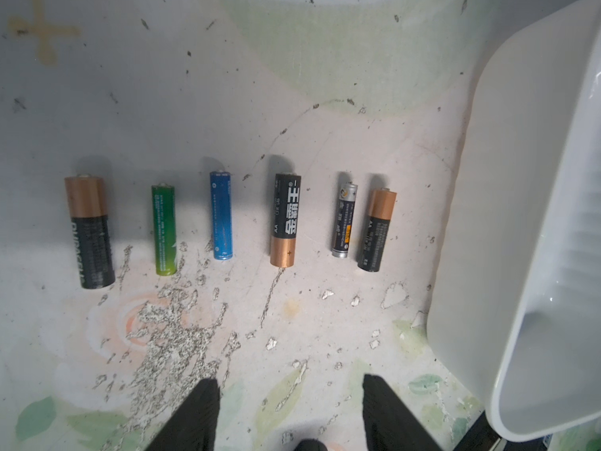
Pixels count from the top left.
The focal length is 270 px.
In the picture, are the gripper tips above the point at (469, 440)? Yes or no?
Yes
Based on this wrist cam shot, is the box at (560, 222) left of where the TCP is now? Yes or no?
No
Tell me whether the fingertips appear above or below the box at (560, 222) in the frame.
Below
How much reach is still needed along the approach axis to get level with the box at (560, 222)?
About 13.7cm
